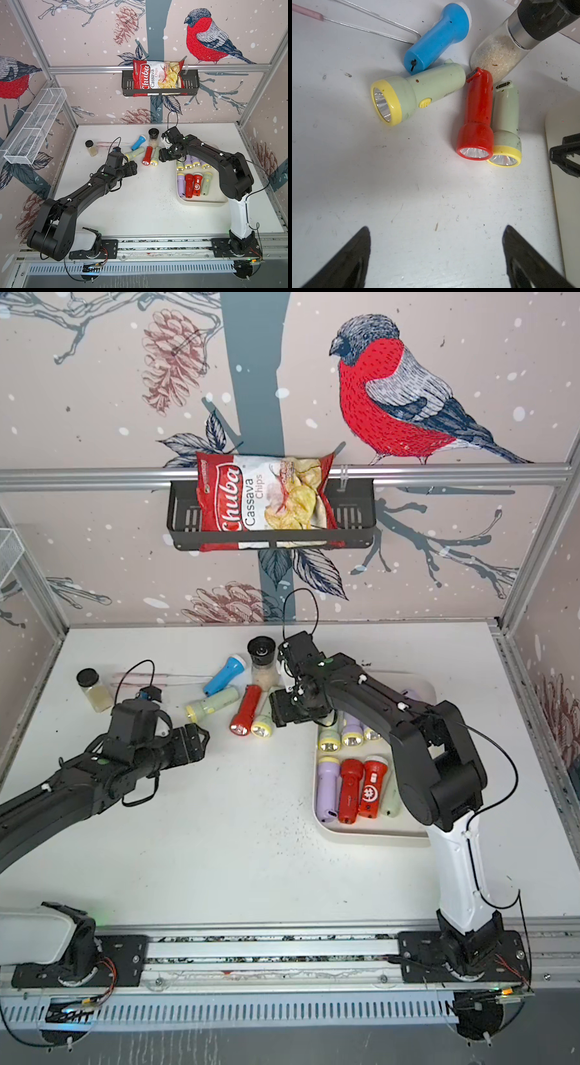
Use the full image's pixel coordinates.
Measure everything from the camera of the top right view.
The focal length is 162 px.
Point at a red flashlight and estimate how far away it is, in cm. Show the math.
Position in the image: (476, 117)
Opposite edges: (474, 160), (483, 69)
Apparent size = √((483 - 474)² + (160 - 69)²) = 91 px
True size ≈ 12.1 cm
Distance = focal length × true size / apparent size = 162 × 12.1 / 91 = 21.5 cm
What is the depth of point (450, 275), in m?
0.18
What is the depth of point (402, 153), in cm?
18.9
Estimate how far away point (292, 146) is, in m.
0.15
